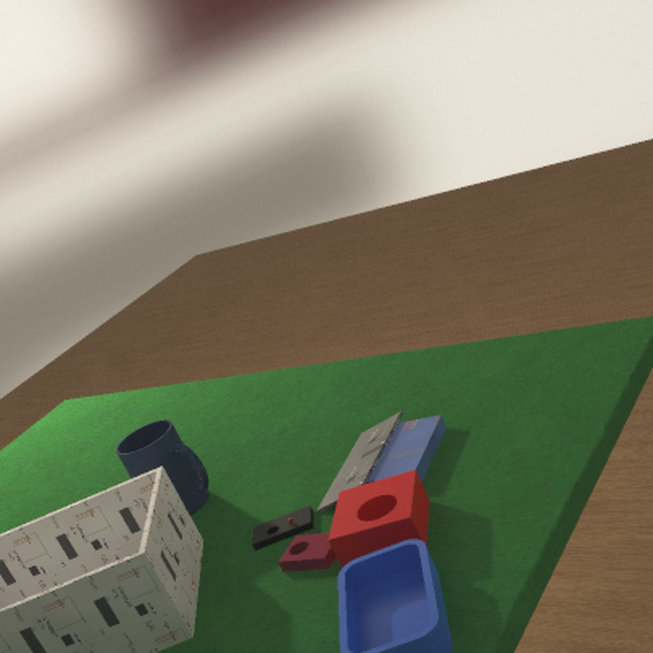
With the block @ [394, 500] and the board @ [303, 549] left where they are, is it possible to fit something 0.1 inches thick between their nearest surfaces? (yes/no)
yes
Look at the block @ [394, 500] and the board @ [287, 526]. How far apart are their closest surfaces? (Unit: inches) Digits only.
2.1
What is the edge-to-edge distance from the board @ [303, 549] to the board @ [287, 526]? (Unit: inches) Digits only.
1.0
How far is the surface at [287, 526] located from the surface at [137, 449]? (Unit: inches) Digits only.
11.3
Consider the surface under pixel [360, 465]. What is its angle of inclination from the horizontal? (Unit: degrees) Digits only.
17
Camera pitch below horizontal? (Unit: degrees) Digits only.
18
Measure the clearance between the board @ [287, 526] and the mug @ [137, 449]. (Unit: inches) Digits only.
4.8
